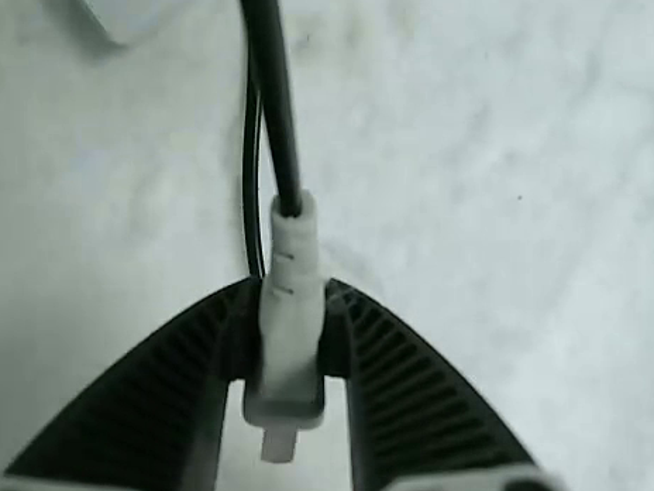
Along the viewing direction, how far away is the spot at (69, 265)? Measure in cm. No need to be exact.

I'd say 22 centimetres.

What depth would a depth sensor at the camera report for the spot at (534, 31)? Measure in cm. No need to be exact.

Depth: 21 centimetres.

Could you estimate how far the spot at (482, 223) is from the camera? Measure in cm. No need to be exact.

22 centimetres from the camera.

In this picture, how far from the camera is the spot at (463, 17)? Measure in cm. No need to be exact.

The spot at (463, 17) sits about 21 centimetres away.

